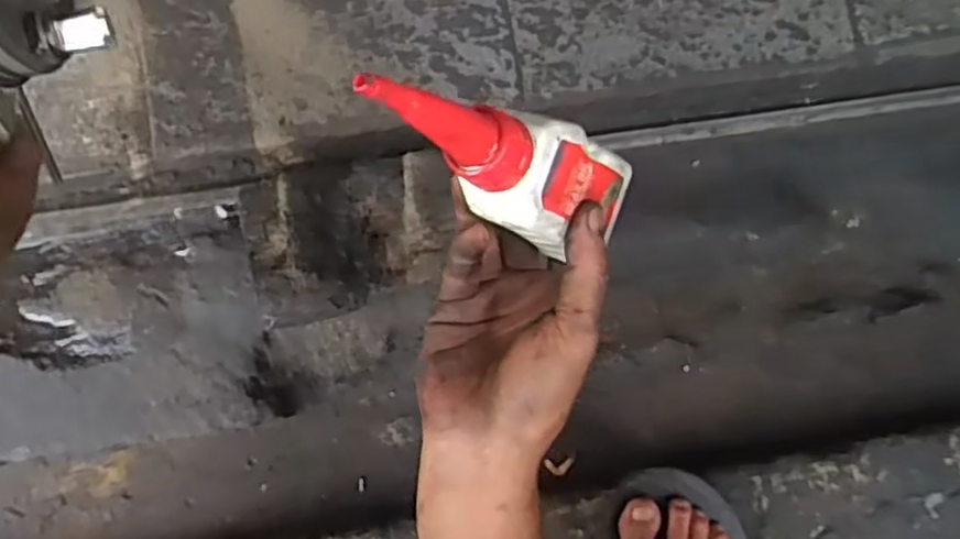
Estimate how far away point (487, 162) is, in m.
0.28
